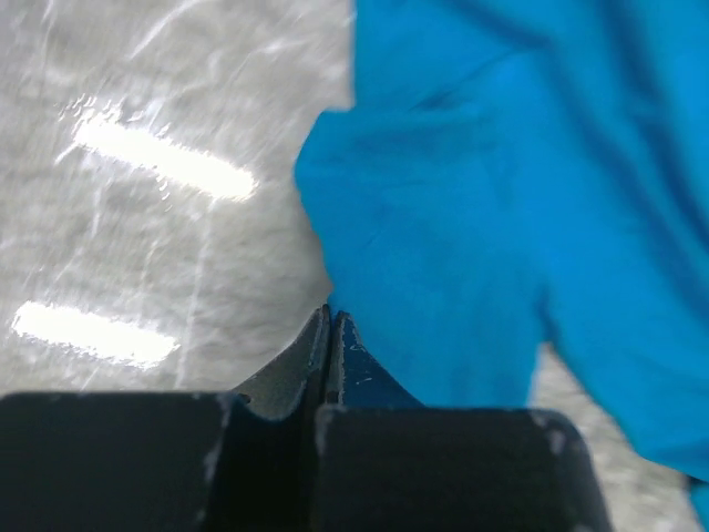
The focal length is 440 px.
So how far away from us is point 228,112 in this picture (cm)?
Approximately 20 cm.
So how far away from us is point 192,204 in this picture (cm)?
Approximately 20 cm.
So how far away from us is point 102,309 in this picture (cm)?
Approximately 19 cm.
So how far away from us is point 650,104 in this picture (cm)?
Approximately 26 cm.
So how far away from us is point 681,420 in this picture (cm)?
Approximately 29 cm.
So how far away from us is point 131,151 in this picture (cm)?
Approximately 19 cm.
